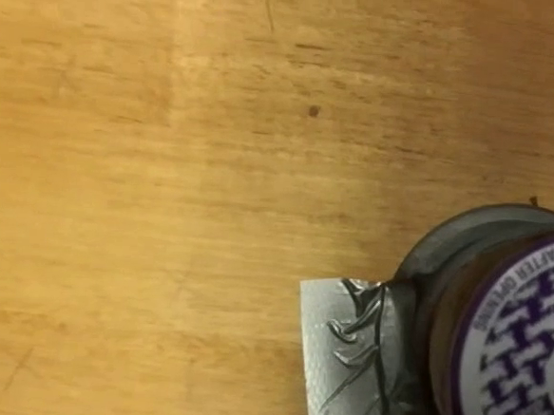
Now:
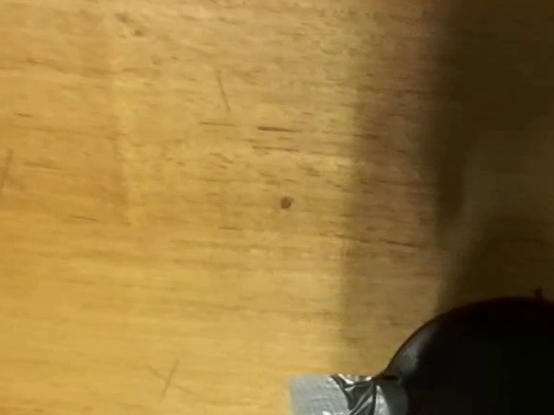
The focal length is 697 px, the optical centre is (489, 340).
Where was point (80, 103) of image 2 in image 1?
[146, 17]
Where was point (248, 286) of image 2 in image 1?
[271, 188]
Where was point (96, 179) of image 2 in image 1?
[147, 83]
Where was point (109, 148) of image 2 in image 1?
[165, 56]
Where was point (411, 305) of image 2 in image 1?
[420, 210]
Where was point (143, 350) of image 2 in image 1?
[162, 251]
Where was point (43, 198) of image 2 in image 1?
[95, 99]
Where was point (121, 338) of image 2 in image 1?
[142, 238]
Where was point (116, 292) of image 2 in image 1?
[146, 190]
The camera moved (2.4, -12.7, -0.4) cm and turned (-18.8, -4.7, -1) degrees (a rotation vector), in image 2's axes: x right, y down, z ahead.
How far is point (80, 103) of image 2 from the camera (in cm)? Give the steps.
Match in image 1: (146, 17)
Lens distortion: small
Without the rotation = (146, 17) rotated by (18.8, 4.7, 1) degrees = (149, -309)
Shift in y = -309 - 103 = -412 px
Pixels from centre = -309 - 340 = -649 px
Depth = (focal length * move down - pixels from centre * move ahead) / shift = (697 * (-12.7) - (-649) * (-0.4)) / (-412) = (-8851.9 - 259.6) / (-412) = -9111.5 / (-412) = 22.1 cm
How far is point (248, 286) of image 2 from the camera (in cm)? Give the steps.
Match in image 1: (271, 188)
Lens distortion: small
Without the rotation = (271, 188) rotated by (18.8, 4.7, 1) degrees = (312, -77)
Shift in y = -77 - 286 = -363 px
Pixels from centre = -77 - 340 = -417 px
Depth = (focal length * move down - pixels from centre * move ahead) / shift = (697 * (-12.7) - (-417) * (-0.4)) / (-363) = (-8851.9 - 166.8) / (-363) = -9018.7 / (-363) = 24.8 cm
